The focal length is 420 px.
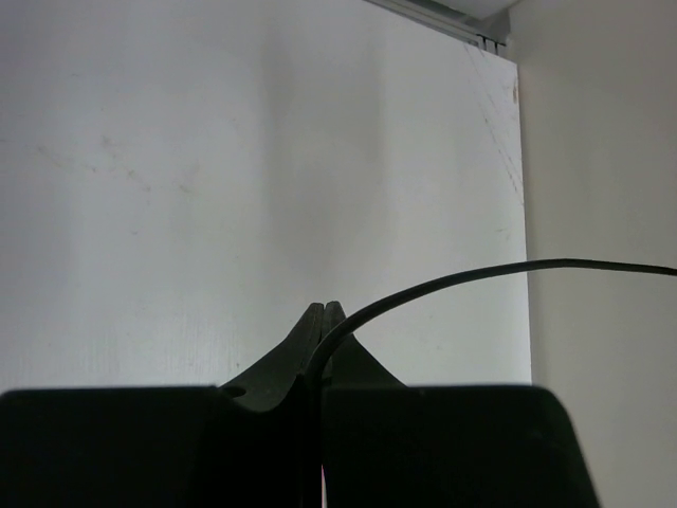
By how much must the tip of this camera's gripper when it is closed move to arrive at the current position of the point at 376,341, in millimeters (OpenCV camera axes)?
(49, 85, 370)

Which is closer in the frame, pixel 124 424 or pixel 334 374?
pixel 124 424

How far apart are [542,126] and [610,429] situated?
46.4cm

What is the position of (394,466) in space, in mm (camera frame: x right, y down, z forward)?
(4, 15, 30)

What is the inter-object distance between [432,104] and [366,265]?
26.2cm

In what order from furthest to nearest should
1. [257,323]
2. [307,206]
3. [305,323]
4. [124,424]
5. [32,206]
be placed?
[307,206]
[257,323]
[32,206]
[305,323]
[124,424]

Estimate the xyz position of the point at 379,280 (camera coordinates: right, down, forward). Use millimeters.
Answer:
(49, 30, 529)

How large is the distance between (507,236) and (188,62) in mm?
508

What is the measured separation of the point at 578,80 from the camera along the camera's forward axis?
62.1cm

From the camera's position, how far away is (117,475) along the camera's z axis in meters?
0.030

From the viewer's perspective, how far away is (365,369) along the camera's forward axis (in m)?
0.086

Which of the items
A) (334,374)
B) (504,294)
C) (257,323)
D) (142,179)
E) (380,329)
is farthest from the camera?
(504,294)

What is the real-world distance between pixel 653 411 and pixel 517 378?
0.172m

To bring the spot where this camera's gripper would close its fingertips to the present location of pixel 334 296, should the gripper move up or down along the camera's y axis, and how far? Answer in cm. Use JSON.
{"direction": "down", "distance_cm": 2.8}

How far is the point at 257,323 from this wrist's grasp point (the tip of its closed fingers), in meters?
0.311

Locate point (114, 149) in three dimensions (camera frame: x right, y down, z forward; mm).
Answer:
(-211, -100, 387)

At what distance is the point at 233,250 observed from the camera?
1.434 ft

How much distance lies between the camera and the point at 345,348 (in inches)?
3.87

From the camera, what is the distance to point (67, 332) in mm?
357

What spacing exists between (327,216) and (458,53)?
0.356m

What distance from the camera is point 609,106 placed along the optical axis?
22.96 inches

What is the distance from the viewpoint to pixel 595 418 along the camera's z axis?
59.8 cm

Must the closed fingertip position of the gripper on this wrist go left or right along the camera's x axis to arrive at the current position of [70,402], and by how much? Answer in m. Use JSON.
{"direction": "left", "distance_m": 0.017}

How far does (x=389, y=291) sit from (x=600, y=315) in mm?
317

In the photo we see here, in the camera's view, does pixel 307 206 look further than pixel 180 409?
Yes

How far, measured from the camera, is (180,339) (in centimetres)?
40.4

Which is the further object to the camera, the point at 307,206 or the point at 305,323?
the point at 307,206
